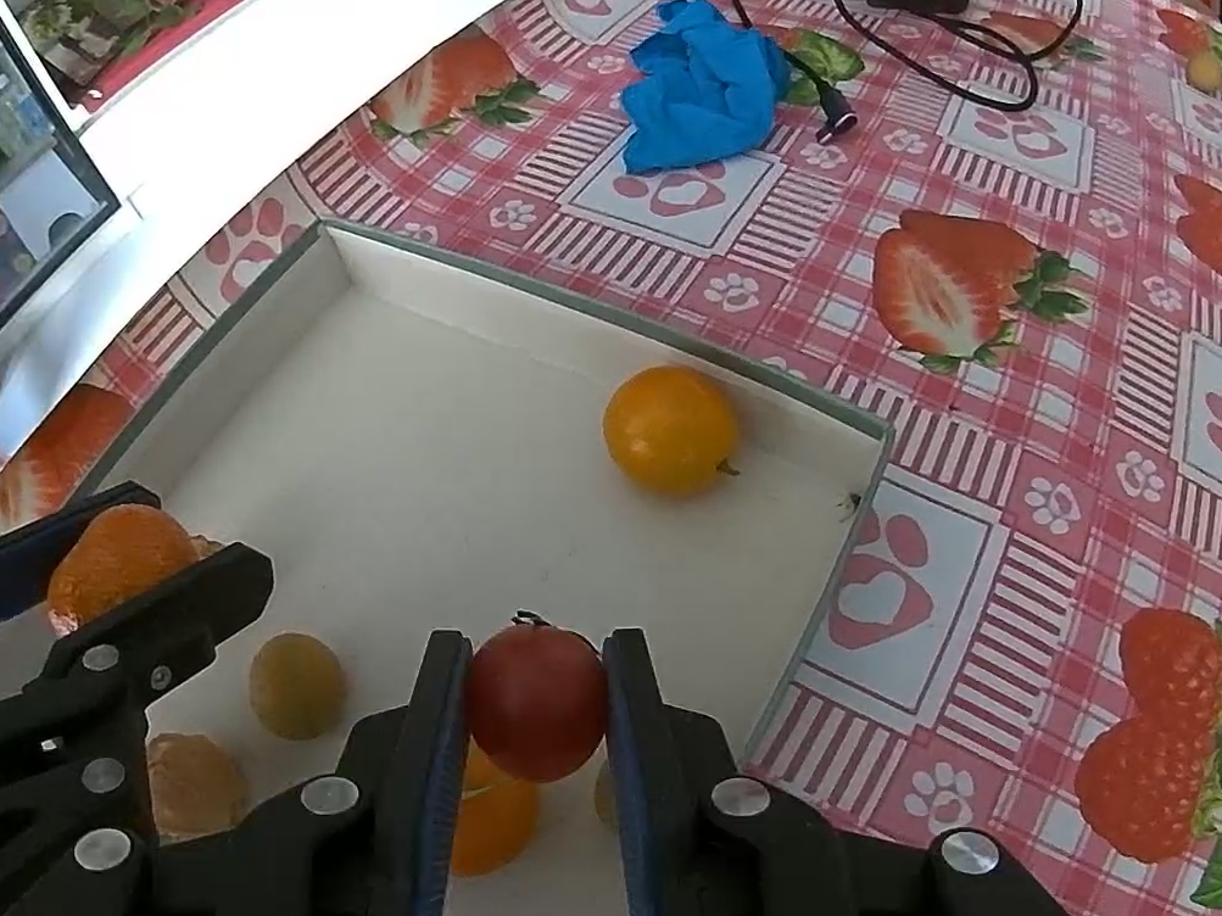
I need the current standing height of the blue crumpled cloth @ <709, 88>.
I'd say 29 millimeters.
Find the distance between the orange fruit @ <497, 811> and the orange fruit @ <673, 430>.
I'd say 103 millimeters.
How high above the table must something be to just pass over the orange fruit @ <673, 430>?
Its top is 32 millimeters up.
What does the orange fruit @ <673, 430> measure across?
Around 34 millimeters across.
